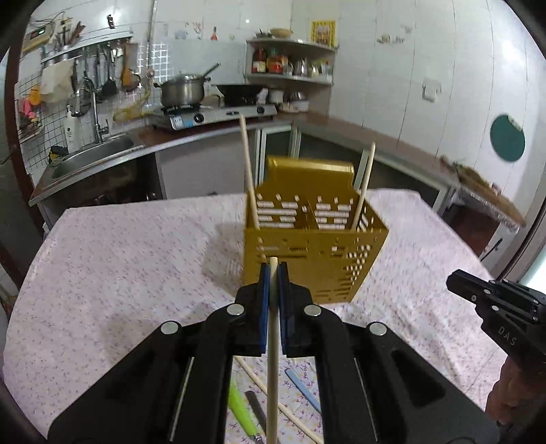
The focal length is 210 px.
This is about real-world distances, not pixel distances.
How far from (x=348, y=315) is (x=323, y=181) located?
7.11 inches

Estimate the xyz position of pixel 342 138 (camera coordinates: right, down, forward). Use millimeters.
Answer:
(404, -466, 1123)

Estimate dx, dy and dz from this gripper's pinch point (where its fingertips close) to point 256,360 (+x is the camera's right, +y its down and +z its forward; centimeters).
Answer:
(-1.8, 12.4, 6.5)

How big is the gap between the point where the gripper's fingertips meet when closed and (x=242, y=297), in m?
0.042

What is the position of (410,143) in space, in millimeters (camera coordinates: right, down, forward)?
(1055, -569, 1289)

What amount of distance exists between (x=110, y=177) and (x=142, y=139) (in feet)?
0.817

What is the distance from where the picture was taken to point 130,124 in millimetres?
1002

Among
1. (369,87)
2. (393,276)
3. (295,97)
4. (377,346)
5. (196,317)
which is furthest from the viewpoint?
(295,97)

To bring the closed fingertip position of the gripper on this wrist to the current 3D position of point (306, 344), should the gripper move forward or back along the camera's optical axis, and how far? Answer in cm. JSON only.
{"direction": "back", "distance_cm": 6.5}

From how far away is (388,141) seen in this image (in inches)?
46.18

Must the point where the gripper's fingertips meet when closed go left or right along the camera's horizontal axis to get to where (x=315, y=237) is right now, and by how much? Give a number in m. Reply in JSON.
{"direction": "right", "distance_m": 0.040}

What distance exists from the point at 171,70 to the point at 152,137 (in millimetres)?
616

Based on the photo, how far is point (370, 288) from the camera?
28.8 cm

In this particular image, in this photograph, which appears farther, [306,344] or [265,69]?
[265,69]

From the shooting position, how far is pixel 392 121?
131.6 centimetres

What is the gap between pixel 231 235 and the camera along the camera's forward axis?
0.356 m

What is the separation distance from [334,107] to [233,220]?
5.462ft

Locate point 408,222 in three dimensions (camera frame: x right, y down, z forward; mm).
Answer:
(333, 11, 442)

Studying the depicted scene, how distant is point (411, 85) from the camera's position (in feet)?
3.503

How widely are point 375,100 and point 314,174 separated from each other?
1.595m

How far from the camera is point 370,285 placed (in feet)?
0.963

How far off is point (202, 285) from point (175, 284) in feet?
0.126

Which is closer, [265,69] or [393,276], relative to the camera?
[393,276]

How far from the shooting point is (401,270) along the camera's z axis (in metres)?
0.320

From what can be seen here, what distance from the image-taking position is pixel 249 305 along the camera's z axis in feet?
0.277

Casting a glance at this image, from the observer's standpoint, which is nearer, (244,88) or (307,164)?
(307,164)

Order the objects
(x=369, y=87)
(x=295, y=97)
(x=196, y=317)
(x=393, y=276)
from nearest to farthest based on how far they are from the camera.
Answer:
1. (x=196, y=317)
2. (x=393, y=276)
3. (x=369, y=87)
4. (x=295, y=97)
